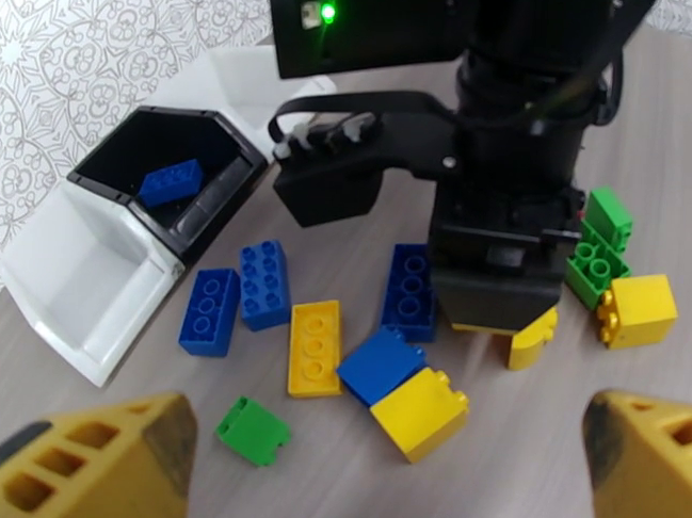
Q1. Someone ordered these by distance from the lens, farthest first: the yellow lego at x=419, y=414, then the small blue brick at x=215, y=296. Is that wrong or correct?
A1. Wrong

Q2. To touch the yellow brick at x=636, y=312 and then the green lego at x=251, y=430, should the gripper travel to the left or right?
A2. Left

Q3. If the yellow brick at x=636, y=312 were pushed toward the right edge of the photo, would it get horizontally farther from the green lego at x=251, y=430?
A3. Yes

Q4. Sweeping the small blue brick at x=215, y=296 closer to the yellow lego at x=419, y=414: fingers go on which side of the small blue brick at x=215, y=296, right or left, in the camera view?
A4. Left

Q5. If this picture were rotated 90 degrees counterclockwise, which of the yellow brick at x=636, y=312 or the yellow lego at x=419, y=414 would be further left?
A5. The yellow brick

Q6. If a photographer sorted just the small blue brick at x=215, y=296 and the yellow lego at x=419, y=414 into near and far layers, would the small blue brick at x=215, y=296 go in the foreground or the background?
A6. The background

